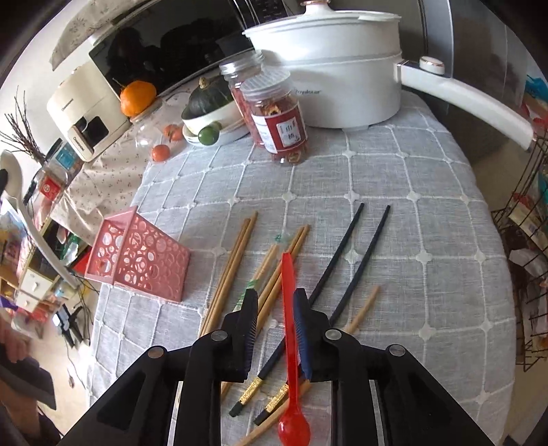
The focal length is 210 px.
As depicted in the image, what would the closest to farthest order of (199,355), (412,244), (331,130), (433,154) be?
(199,355), (412,244), (433,154), (331,130)

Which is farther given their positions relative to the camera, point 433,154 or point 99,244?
point 433,154

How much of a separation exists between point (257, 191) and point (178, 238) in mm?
122

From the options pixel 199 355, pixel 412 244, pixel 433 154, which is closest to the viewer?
pixel 199 355

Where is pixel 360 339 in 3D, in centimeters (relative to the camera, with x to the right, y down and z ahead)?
(6.9, 8.0, 15.0)

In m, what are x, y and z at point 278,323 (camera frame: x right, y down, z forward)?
(0.003, 0.073, 0.177)

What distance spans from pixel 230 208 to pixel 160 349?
21.0cm

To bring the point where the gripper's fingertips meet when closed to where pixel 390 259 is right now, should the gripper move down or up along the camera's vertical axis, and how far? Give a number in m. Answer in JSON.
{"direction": "up", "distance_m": 0.020}

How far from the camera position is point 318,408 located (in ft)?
0.426

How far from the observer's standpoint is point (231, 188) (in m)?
0.274

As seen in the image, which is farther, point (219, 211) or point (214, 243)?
point (219, 211)

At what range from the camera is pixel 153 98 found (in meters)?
0.286

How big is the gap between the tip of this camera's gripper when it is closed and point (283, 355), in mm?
69

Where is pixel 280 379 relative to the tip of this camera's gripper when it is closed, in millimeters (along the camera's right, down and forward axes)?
(3, 80, 23)

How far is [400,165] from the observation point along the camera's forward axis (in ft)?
0.692

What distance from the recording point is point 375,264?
0.574ft

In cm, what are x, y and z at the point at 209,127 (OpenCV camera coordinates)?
(-9.2, -15.8, 25.3)

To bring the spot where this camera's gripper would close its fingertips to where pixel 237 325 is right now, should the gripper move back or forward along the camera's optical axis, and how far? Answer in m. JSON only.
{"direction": "back", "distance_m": 0.046}

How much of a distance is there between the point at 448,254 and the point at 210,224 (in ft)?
0.883

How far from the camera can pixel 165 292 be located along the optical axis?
7.75 inches

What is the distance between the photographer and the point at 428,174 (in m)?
0.194

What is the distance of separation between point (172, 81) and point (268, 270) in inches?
18.85

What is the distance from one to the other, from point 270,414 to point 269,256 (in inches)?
5.92

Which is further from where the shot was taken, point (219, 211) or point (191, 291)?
point (219, 211)

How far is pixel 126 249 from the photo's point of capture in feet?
0.503

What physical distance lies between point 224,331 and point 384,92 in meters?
0.308

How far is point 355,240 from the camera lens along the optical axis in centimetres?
19.1
